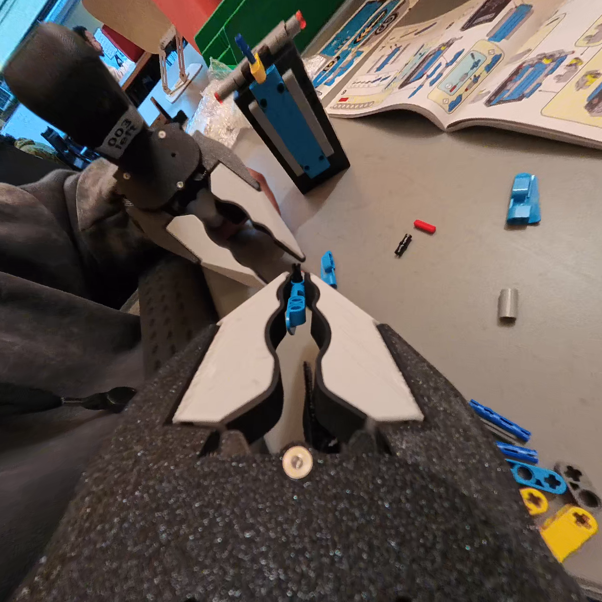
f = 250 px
1. I'm trying to tell which is farther from the camera, the spot at pixel [463, 308] or the spot at pixel [501, 498].
the spot at pixel [463, 308]
2. Can you measure the spot at pixel [261, 66] to the spot at pixel [141, 294]? (Unit: centimetres)
approx. 29.9 cm
3. I wonder if the spot at pixel [25, 16] is further away from the camera than the spot at pixel [261, 66].
yes
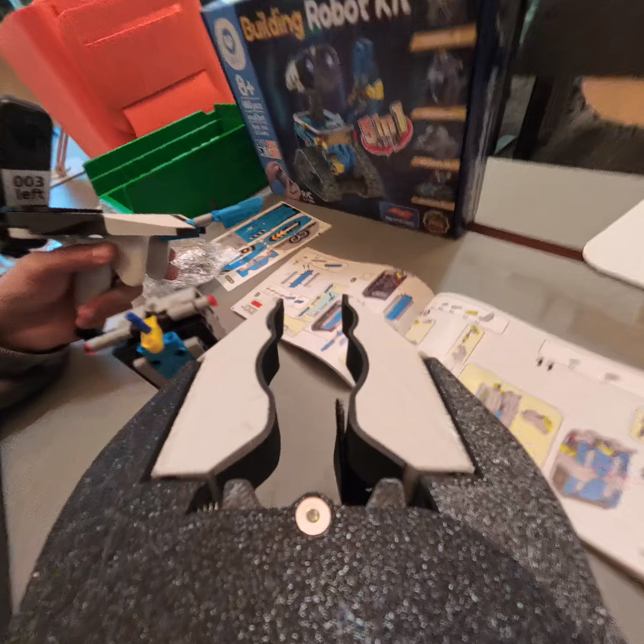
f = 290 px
4. I'm trying to tell which is farther from the camera, the spot at pixel [64, 276] or the spot at pixel [553, 466].
the spot at pixel [64, 276]
5. Can you measure the spot at pixel [634, 30] to the spot at pixel [458, 28]? (Unit: centimetres)
approx. 10.5 cm
6. I wonder if the spot at pixel [155, 165] is further away from the camera than the spot at pixel [458, 28].
yes
